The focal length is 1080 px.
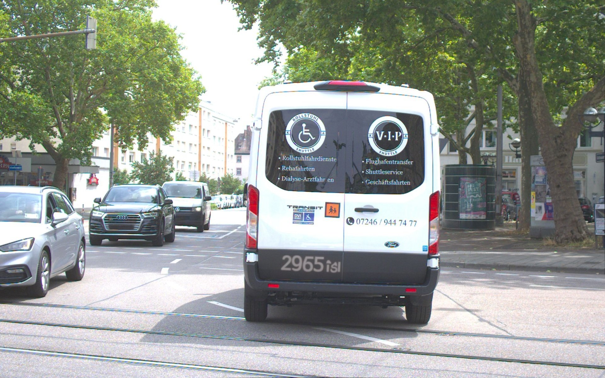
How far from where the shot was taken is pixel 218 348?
31.8ft

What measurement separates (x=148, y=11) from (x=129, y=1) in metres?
4.60

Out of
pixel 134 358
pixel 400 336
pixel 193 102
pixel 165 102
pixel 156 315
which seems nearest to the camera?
pixel 134 358

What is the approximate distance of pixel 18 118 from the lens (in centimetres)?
7151

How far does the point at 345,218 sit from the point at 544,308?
16.0 ft

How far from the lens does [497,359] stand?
31.0 feet

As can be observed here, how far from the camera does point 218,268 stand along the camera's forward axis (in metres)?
20.1

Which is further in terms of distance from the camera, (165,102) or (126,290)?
(165,102)

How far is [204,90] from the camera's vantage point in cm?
7251

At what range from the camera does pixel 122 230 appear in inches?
1091

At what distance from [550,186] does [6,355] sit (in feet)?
93.5

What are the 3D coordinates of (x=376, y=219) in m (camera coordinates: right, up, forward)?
(0.72, -0.32, 10.24)

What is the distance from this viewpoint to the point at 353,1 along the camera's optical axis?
3328cm

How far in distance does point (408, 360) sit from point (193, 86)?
59592 millimetres

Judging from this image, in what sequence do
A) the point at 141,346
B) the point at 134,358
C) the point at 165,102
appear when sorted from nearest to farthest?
the point at 134,358 < the point at 141,346 < the point at 165,102

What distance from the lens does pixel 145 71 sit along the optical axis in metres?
68.3

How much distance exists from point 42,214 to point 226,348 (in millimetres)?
6764

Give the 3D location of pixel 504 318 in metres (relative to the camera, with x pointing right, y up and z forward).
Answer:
(2.40, -1.56, 12.71)

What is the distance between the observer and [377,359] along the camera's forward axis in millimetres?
9350

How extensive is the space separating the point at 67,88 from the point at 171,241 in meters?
42.4

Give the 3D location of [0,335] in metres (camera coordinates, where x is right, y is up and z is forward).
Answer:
(-2.89, -1.44, 10.39)

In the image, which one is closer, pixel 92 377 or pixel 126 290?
pixel 92 377

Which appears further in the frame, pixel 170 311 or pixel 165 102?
pixel 165 102
